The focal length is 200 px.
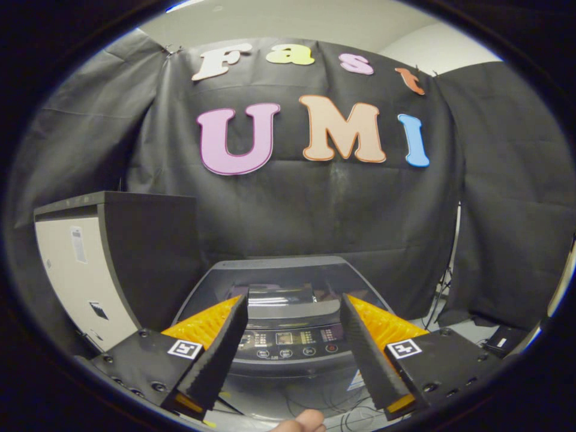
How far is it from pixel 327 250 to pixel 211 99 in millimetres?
665

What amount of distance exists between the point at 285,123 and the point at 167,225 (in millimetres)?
424

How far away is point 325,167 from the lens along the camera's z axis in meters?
0.521

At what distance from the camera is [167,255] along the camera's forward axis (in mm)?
313

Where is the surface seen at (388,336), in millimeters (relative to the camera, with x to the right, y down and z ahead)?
(53, 75, 76)

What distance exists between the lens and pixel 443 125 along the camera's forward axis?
1.815 ft

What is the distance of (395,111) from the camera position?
533mm

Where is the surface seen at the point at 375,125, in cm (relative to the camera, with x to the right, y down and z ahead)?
(27.0, -33.1, 51.3)

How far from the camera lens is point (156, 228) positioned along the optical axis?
11.25 inches

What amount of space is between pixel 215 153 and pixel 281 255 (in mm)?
387

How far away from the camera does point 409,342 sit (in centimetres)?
6.0

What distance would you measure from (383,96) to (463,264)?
0.887m

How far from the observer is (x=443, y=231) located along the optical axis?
1.875 feet

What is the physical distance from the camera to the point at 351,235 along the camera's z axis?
54.9 centimetres

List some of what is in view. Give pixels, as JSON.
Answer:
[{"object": "tall cabinet", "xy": [109, 264]}, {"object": "small dark box", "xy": [503, 340]}, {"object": "control panel", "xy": [289, 344]}, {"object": "top-loading washing machine", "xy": [287, 282]}]
